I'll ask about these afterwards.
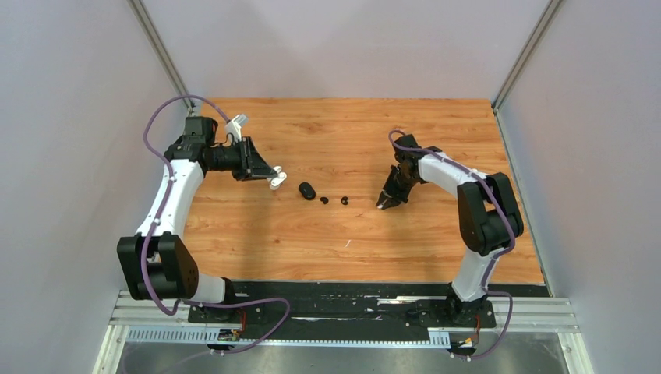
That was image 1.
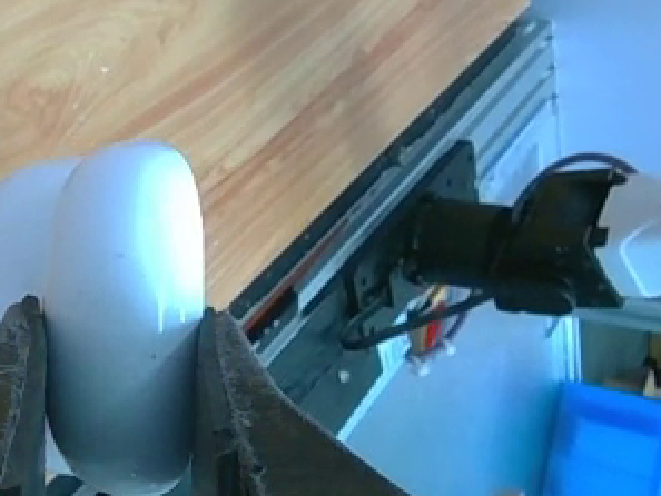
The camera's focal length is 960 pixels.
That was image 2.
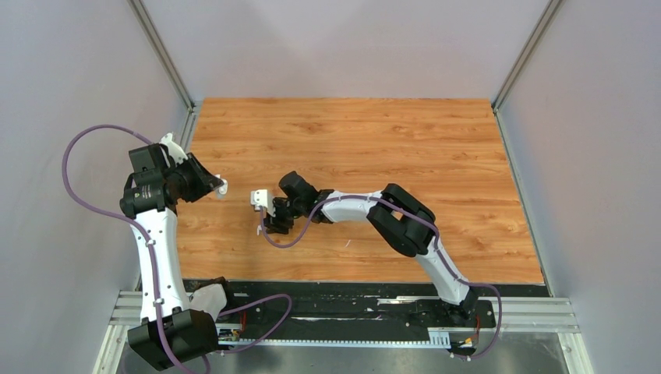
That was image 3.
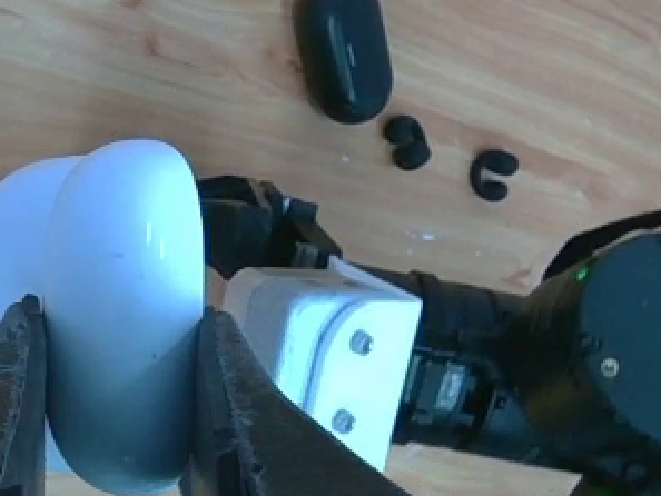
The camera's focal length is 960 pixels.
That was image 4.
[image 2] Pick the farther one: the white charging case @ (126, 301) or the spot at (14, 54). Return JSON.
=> {"estimate": "spot at (14, 54)"}
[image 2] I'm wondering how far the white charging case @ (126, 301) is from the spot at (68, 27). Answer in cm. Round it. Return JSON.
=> {"estimate_cm": 31}
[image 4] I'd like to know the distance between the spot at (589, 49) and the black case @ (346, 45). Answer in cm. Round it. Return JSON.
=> {"estimate_cm": 19}
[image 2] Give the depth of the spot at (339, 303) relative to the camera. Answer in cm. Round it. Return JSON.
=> {"estimate_cm": 65}
